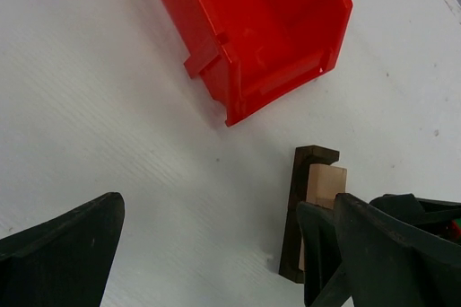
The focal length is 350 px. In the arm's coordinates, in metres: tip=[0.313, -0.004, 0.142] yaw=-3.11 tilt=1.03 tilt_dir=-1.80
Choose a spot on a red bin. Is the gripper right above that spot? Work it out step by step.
Red bin: at (259, 9)
Where the gripper would land: (160, 212)
Gap right in the image ≈ 0.083 m
Gap up in the image ≈ 0.185 m
Image right, in the arm's axes = (cos(yaw), sin(yaw)) = (cos(-3.11), sin(-3.11)) = (-1.000, -0.032)
Image up, in the arm's axes = (-sin(yaw), cos(yaw)) = (0.032, -1.000)
Move = gap right × image right + gap up × image up = 0.083 × (-1.000, -0.032) + 0.185 × (0.032, -1.000) = (-0.077, -0.188) m
New position = tip + move = (0.313, -0.004) + (-0.077, -0.188) = (0.236, -0.192) m
Length of the move = √((-0.077)² + (-0.188)²) = 0.203 m
Lined up (within 0.02 m)? 0.203 ≥ 0.02, so no
